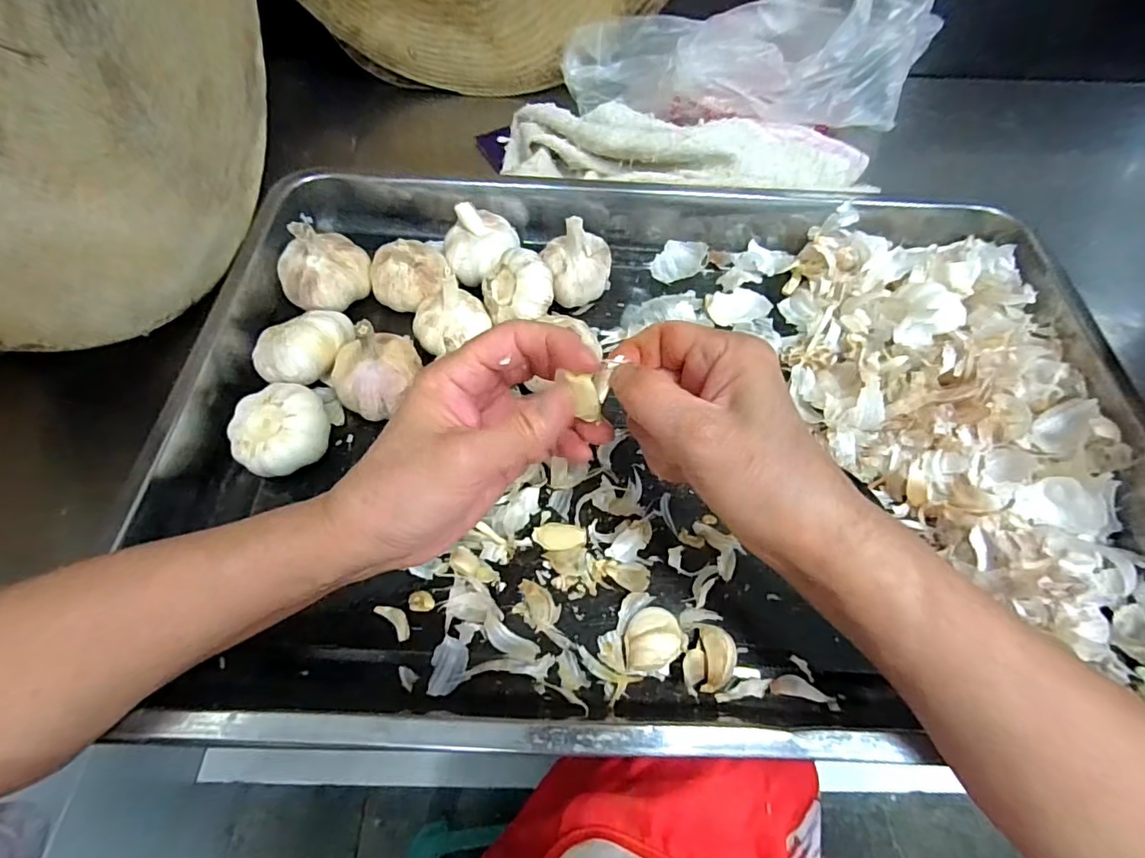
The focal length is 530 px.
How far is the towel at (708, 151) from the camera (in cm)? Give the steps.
Edge pixels: (508, 137), (866, 155)
Real size ≈ 31.0 cm
Size in the image = √((866 - 508)² + (155 - 137)²) = 358 px
Distance = focal length · real size / size in the image = 530 · 31.0 / 358 = 45.9 cm
